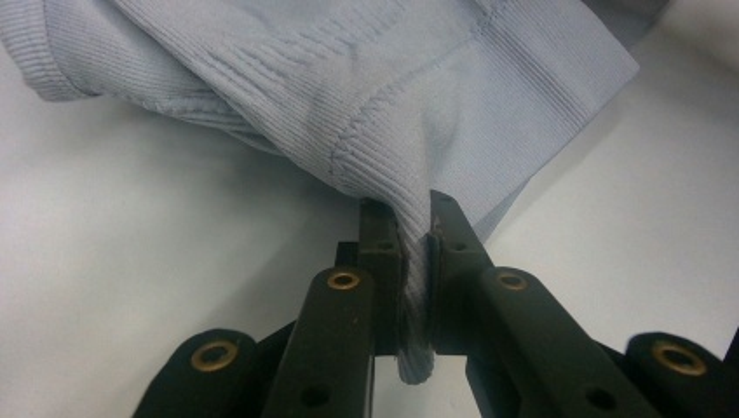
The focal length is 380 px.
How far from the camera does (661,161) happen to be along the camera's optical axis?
0.177 metres

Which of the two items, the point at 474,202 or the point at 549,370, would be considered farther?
the point at 474,202

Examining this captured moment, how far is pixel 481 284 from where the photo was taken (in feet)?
0.238

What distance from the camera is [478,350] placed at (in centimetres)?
7.4

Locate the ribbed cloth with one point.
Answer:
(384,105)

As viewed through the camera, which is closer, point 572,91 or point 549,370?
point 549,370

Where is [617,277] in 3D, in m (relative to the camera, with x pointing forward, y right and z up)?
(0.153, 0.101, -0.028)

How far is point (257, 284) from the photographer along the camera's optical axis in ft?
0.440

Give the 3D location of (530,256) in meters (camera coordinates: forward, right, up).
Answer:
(0.152, 0.065, -0.019)

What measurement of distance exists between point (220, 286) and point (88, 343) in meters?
0.043

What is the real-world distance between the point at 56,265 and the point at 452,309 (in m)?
0.132

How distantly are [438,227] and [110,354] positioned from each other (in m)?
0.112

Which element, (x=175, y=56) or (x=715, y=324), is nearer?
(x=175, y=56)

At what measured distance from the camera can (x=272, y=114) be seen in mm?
100

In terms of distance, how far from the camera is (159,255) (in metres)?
0.133

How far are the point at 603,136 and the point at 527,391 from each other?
164mm

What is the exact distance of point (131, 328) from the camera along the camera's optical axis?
124mm

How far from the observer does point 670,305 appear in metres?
0.152
